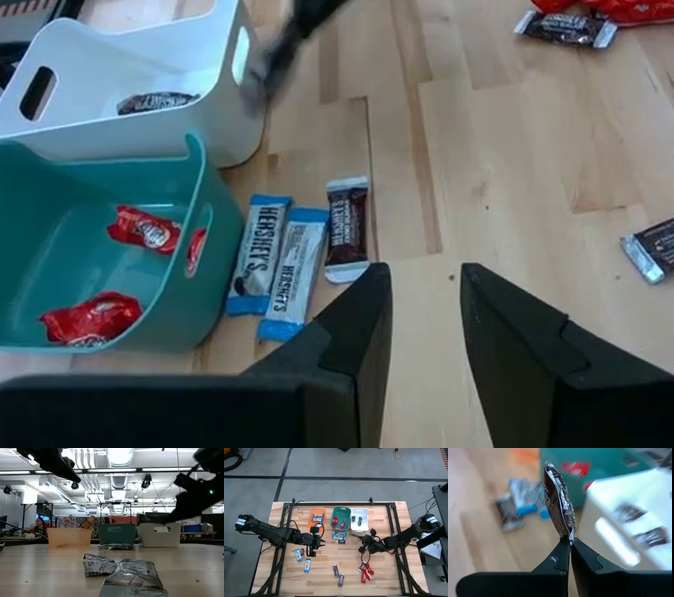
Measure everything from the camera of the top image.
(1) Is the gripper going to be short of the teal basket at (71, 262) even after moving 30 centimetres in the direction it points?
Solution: No
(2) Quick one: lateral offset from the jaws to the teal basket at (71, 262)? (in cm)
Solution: Left 26.3 centimetres
